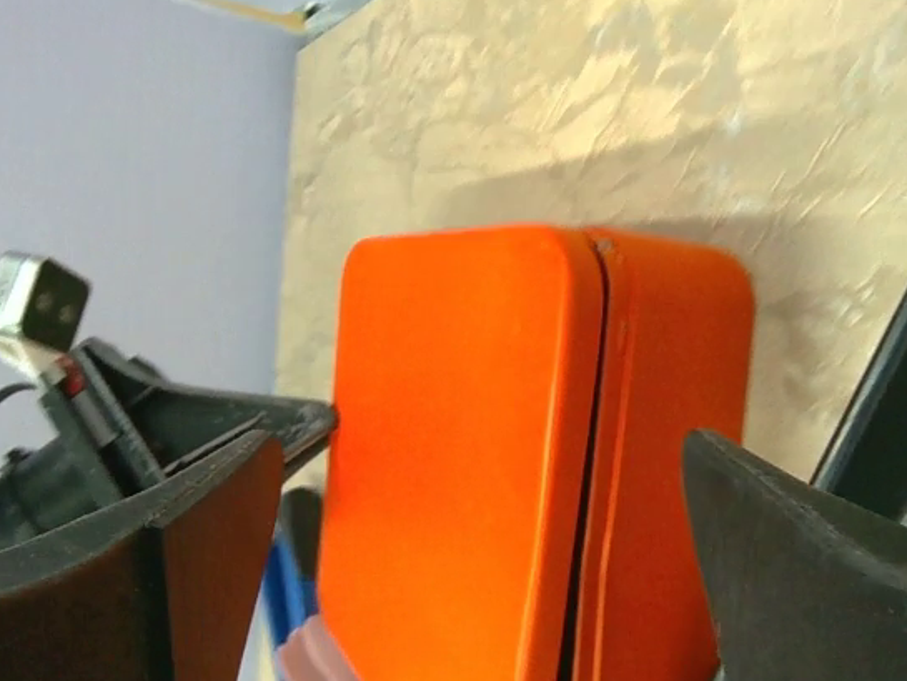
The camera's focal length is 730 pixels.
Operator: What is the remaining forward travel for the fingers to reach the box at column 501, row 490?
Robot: ~0.023 m
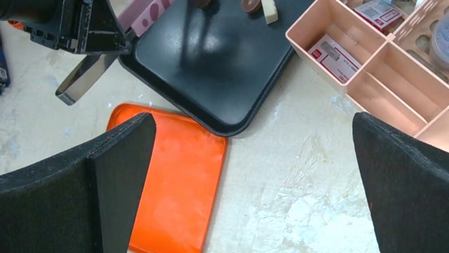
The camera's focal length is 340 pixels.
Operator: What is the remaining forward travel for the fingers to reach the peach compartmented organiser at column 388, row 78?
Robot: ~0.168 m
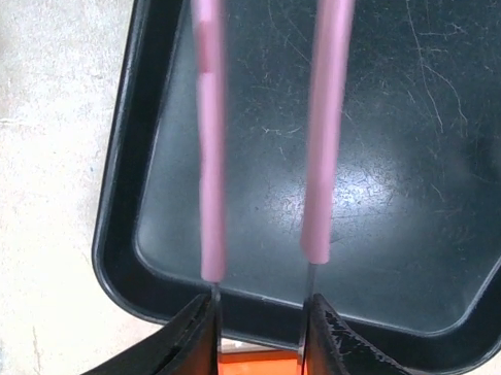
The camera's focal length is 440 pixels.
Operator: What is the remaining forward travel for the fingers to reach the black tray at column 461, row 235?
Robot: ~0.088 m
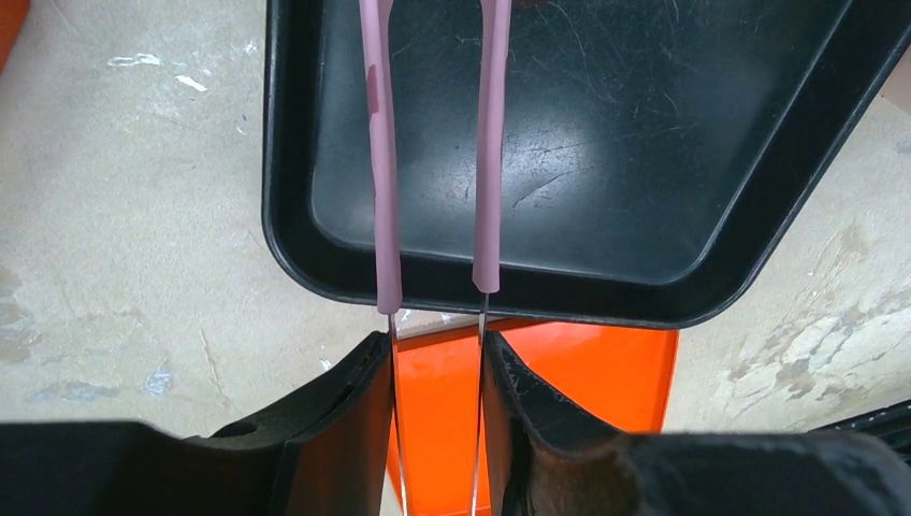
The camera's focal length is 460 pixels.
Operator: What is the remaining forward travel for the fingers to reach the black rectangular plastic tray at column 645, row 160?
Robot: ~0.102 m
